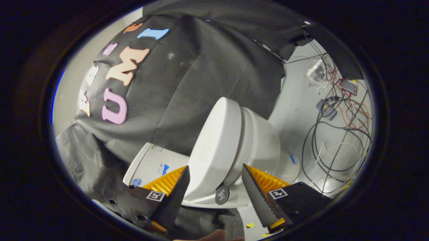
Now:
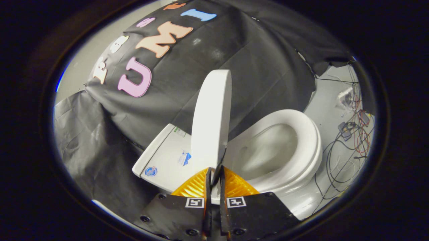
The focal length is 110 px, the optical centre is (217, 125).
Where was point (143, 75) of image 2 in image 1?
[119, 104]
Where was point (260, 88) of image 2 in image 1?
[222, 90]
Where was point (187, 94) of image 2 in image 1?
[159, 112]
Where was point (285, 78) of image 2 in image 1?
[247, 73]
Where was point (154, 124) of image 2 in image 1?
[140, 145]
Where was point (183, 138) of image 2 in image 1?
[160, 152]
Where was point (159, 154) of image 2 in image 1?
[141, 168]
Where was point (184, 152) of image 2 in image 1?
[161, 164]
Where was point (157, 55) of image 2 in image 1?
[125, 83]
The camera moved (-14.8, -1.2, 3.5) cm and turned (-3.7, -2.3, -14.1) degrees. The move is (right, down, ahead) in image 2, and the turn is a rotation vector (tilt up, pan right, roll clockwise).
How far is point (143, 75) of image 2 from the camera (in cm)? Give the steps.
In image 1: (119, 104)
Lens distortion: too large to triangulate
Depth by eye ≈ 56.5 cm
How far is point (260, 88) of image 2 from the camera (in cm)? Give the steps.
In image 1: (222, 90)
Lens distortion: too large to triangulate
Depth by eye ≈ 64.6 cm
